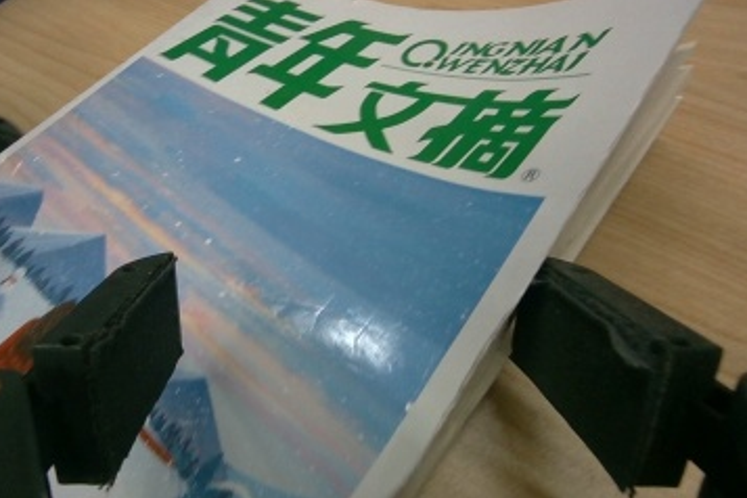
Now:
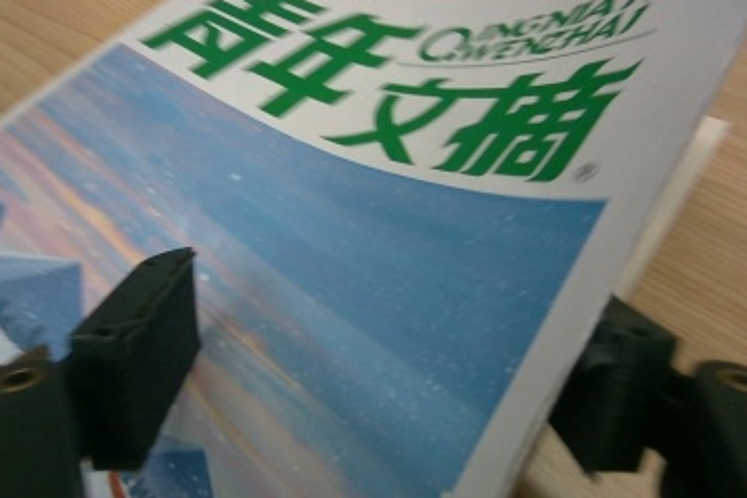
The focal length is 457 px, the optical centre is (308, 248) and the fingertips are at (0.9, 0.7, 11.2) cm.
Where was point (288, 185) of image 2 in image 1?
[282, 166]
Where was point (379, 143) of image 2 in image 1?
[364, 132]
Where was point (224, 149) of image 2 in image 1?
[229, 138]
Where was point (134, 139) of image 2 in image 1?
[153, 133]
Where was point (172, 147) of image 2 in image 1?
[184, 138]
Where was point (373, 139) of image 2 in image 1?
[358, 129]
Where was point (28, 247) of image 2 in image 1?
[62, 225]
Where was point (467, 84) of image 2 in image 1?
[441, 91]
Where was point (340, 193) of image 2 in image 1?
[328, 173]
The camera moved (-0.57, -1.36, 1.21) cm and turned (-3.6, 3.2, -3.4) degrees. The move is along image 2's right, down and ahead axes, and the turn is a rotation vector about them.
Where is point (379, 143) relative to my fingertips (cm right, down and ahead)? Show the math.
Match in image 1: (364, 132)
Lens distortion: small
Without the rotation = (364, 132) rotated by (3.6, -3.2, 3.4) degrees = (347, 105)
Disparity in y = 105 - 143 = -38 px
Pixels from centre = 105 - 248 = -143 px
Depth = (focal length × move down - pixels from centre × move ahead) / disparity = (457 × (-1.36) - (-143) × 1.21) / (-38) = (-621.52 - (-173.03)) / (-38) = -448.49 / (-38) = 11.8 cm
Right of the camera = (x - centre x) × depth / focal length = (379 - 308) × 11.8 / 457 = 1.8 cm
Down from the camera = (y - centre y) × depth / focal length = (143 - 248) × 11.8 / 457 = -2.7 cm
Offset = (right, down, depth) - fingertips = (1.8, -2.7, 11.8) - (0.9, 0.7, 11.2) = (0.9, -3.4, 0.6) cm
If I closed now, would that point be between the fingertips? no
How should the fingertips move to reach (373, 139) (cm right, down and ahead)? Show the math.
Match in image 1: (358, 129)
Lens distortion: small
Without the rotation = (358, 129) rotated by (3.6, -3.2, 3.4) degrees = (341, 101)
Disparity in y = 101 - 139 = -38 px
Pixels from centre = 101 - 248 = -147 px
Depth = (focal length × move down - pixels from centre × move ahead) / disparity = (457 × (-1.36) - (-147) × 1.21) / (-38) = (-621.52 - (-177.87)) / (-38) = -443.65 / (-38) = 11.7 cm
Right of the camera = (x - centre x) × depth / focal length = (373 - 308) × 11.7 / 457 = 1.7 cm
Down from the camera = (y - centre y) × depth / focal length = (139 - 248) × 11.7 / 457 = -2.8 cm
Offset = (right, down, depth) - fingertips = (1.7, -2.8, 11.7) - (0.9, 0.7, 11.2) = (0.8, -3.5, 0.5) cm
If I closed now, would that point be between the fingertips? no
